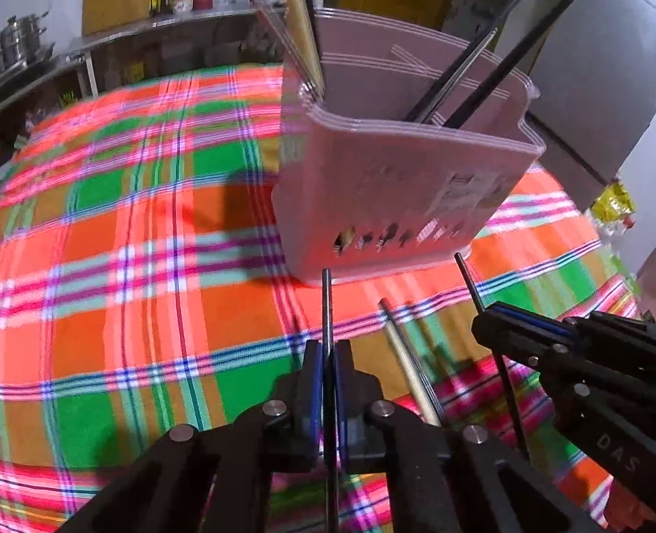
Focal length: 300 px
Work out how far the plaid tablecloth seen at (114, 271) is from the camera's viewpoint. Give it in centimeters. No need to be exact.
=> 16
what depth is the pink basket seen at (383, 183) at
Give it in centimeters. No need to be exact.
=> 13
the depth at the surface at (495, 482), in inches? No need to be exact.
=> 2
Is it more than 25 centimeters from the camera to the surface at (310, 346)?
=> No.
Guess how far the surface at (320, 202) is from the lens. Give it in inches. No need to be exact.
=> 5
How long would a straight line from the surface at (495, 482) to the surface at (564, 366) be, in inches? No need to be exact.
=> 3
